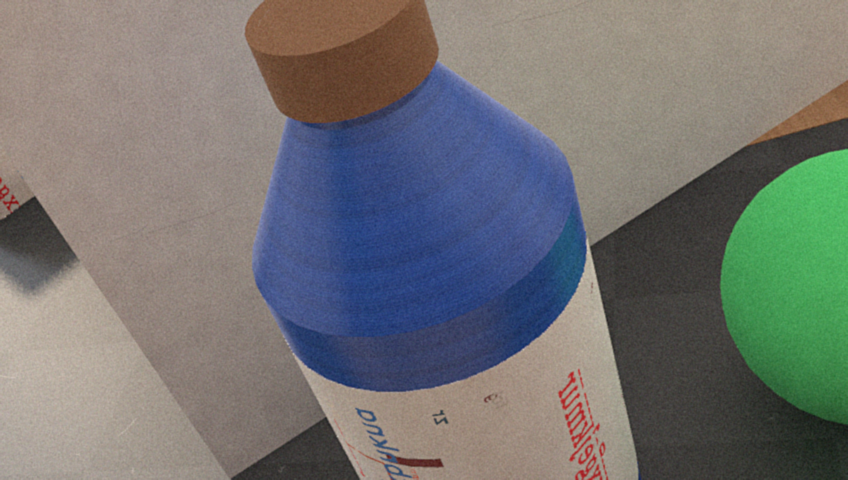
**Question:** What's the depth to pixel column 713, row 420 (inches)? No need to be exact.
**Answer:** 10 in

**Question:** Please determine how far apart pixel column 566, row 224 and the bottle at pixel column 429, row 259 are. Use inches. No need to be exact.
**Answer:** 1 in

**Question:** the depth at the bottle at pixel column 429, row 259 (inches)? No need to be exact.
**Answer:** 6 in

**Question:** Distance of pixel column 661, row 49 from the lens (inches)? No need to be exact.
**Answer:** 12 in

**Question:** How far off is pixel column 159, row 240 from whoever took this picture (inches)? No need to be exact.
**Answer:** 10 in

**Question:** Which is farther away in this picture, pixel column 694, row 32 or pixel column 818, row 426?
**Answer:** Pixel column 694, row 32

